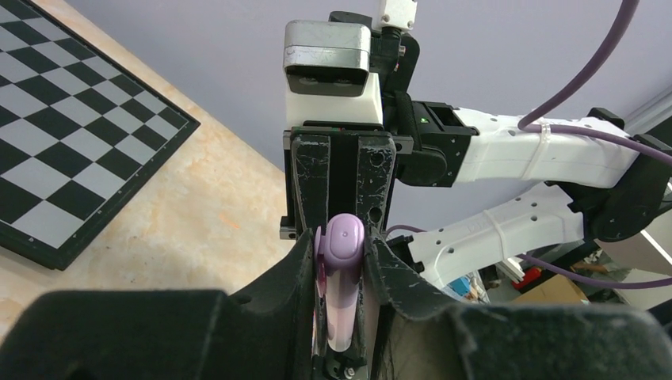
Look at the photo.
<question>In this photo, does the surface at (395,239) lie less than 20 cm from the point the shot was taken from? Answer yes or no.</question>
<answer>No.</answer>
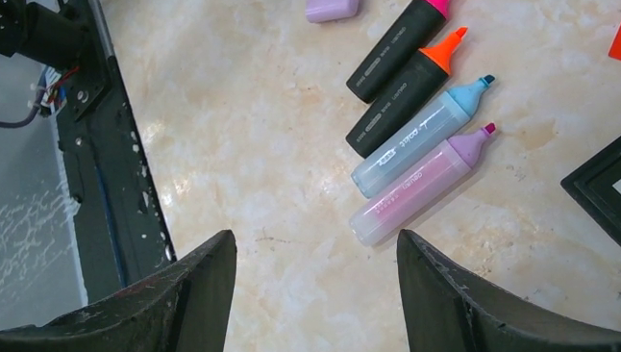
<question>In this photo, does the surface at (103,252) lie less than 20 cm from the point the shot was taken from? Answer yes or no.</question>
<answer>No.</answer>
